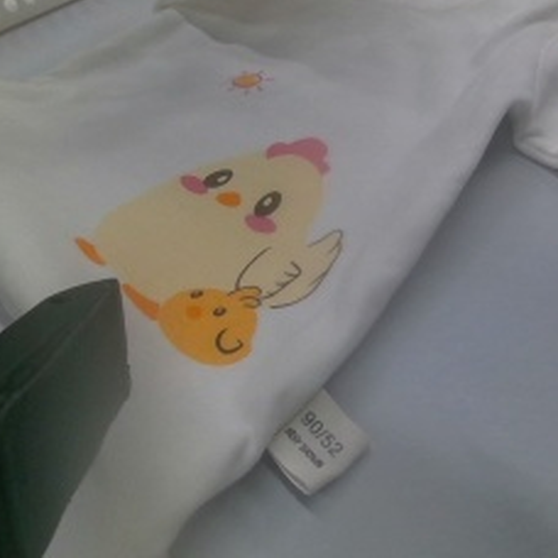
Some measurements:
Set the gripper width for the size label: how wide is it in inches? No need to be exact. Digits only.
1

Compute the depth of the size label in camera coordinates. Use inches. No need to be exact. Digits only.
5

